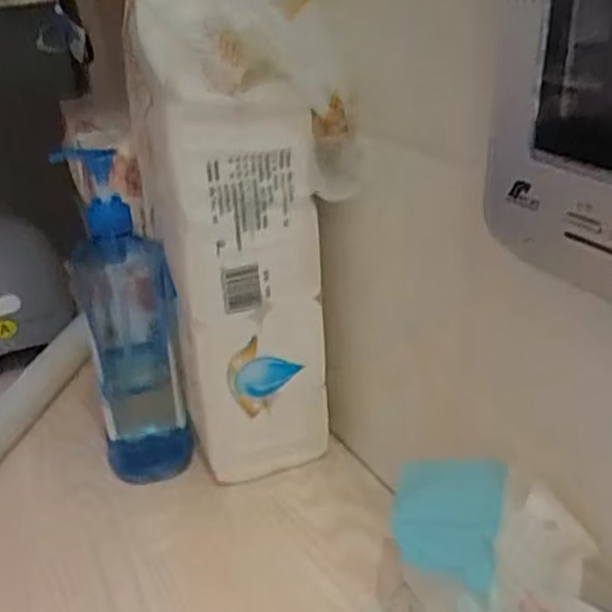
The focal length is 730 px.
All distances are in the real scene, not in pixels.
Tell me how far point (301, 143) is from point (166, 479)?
12.84 inches

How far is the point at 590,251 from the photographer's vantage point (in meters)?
0.306

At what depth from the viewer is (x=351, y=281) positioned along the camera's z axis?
2.034ft

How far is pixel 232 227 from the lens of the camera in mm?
524

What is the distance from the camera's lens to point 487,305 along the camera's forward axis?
62.8cm

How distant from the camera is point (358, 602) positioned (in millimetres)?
505

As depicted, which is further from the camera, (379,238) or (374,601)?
(379,238)

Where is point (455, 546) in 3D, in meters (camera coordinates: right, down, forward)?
(0.086, 0.140, 0.430)

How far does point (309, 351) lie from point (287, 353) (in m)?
0.018

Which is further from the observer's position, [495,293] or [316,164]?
[495,293]

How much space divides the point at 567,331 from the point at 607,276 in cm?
36.5

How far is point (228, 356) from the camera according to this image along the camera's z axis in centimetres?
57.1

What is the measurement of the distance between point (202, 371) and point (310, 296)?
105 millimetres

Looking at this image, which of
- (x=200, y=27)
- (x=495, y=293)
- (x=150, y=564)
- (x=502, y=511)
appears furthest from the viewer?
(x=495, y=293)

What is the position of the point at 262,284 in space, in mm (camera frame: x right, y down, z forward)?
(-33, -16, 551)

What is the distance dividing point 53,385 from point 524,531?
0.556 meters

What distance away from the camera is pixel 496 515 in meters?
0.424

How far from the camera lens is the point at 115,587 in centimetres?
52.3

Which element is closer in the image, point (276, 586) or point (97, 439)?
point (276, 586)

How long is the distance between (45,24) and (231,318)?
35.2 cm

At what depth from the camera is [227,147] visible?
0.491 metres

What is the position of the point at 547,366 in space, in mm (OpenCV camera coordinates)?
(218, 55, 682)

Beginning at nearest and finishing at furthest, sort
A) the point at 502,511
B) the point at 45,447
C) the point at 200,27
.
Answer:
the point at 502,511, the point at 200,27, the point at 45,447
